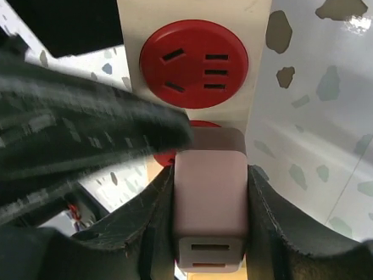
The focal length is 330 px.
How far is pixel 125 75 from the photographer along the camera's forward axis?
0.258 m

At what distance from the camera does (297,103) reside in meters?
0.155

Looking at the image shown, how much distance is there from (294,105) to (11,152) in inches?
4.68

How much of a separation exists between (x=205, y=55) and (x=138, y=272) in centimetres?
6.8

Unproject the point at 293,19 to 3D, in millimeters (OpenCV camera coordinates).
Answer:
(45, -51, 136)

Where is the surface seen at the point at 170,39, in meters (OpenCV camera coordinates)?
(-0.005, -0.031, 0.103)

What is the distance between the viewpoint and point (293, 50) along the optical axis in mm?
143

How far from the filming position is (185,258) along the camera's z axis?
0.402ft

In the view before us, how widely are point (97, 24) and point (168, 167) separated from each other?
0.065 metres

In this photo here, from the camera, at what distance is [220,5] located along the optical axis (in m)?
0.094

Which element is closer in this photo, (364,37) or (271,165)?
(364,37)

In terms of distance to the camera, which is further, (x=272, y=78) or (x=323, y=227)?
(x=272, y=78)

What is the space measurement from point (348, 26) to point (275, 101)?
52 mm

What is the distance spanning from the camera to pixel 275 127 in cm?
17.2

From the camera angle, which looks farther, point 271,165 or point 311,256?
point 271,165

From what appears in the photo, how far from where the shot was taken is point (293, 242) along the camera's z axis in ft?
0.215

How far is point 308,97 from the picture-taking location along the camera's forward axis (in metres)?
0.149
